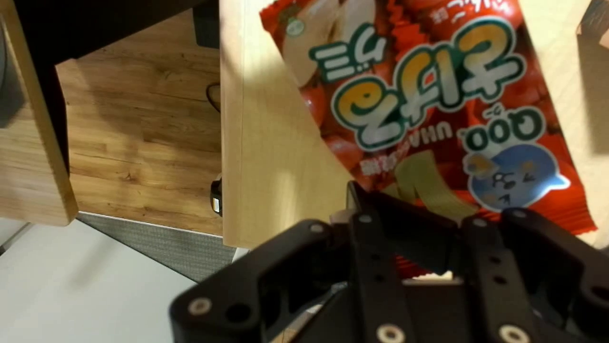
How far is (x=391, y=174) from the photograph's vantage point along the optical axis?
13.5 centimetres

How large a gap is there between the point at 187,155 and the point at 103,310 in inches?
26.42

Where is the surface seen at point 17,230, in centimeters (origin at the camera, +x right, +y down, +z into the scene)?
(-114.2, 23.1, 138.2)

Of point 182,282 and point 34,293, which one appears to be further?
point 182,282

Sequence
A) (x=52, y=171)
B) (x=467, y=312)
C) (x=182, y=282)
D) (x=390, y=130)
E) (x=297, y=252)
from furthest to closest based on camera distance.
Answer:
1. (x=182, y=282)
2. (x=52, y=171)
3. (x=390, y=130)
4. (x=297, y=252)
5. (x=467, y=312)

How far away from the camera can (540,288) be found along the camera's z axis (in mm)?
101

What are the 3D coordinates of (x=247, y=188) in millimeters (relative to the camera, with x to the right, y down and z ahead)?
(-65, 18, 384)

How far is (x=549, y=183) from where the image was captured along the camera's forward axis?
0.12m

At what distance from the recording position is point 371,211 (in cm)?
13.4

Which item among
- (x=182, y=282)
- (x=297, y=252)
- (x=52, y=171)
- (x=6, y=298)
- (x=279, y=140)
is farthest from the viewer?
(x=182, y=282)

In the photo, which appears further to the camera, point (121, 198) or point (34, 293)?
point (121, 198)

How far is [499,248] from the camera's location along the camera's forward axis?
0.10 m

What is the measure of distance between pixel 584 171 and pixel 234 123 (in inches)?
13.28

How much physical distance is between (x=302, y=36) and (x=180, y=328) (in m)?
0.10

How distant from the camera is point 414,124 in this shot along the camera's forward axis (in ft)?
0.41

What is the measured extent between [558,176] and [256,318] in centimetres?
11.3

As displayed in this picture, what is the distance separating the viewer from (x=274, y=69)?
306 mm

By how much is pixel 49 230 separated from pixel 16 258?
166mm

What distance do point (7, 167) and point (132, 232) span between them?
4.204 ft

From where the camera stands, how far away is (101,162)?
138.5 cm

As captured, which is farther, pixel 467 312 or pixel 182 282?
pixel 182 282

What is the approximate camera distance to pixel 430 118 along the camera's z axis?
125 mm

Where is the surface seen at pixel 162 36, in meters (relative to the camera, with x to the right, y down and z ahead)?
(-0.448, -0.424, 1.089)
